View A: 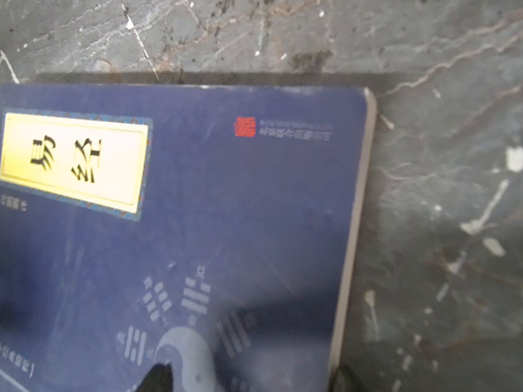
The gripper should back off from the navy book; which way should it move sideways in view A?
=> Right.
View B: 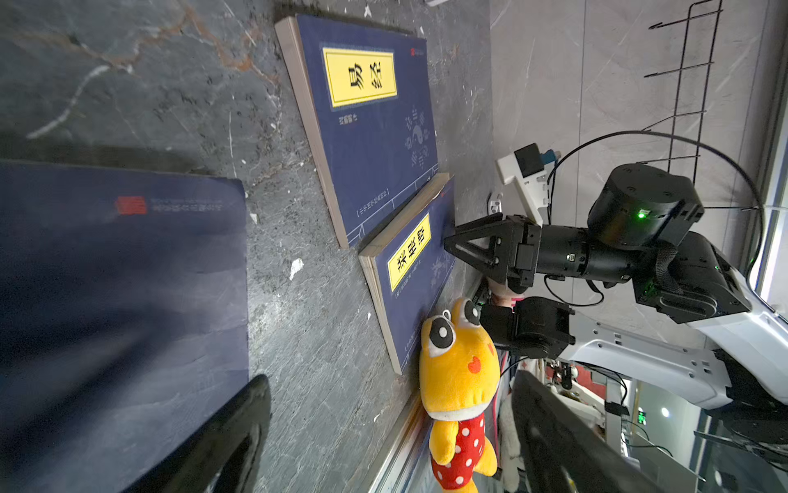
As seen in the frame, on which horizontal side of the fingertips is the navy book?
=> Left.
